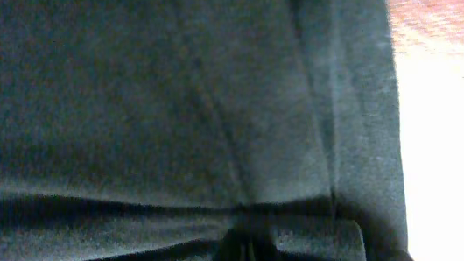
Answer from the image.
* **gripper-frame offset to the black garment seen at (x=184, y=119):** 0.9in left; 1.3in up; 0.8in forward.
